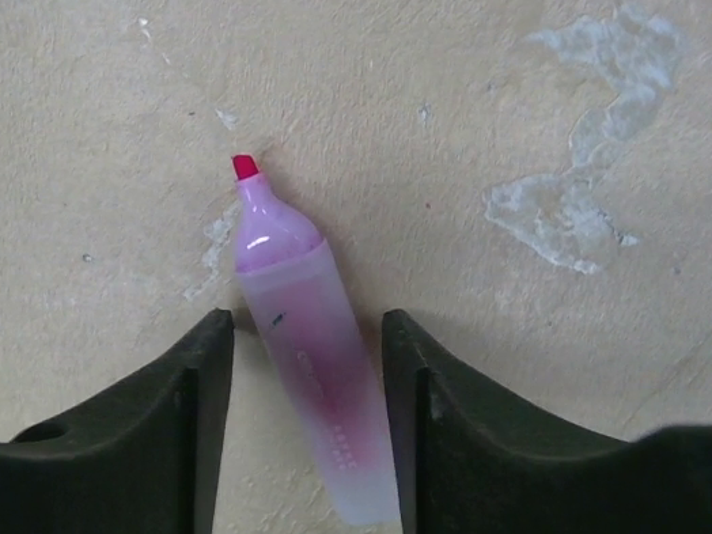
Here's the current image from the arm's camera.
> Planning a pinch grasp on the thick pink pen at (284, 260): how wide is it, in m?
approx. 0.023 m
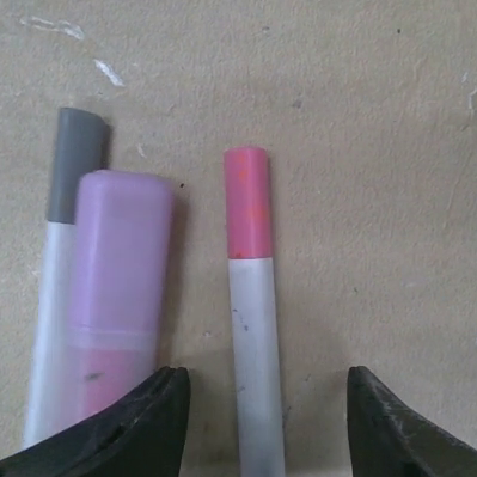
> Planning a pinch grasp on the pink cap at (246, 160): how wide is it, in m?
approx. 0.012 m
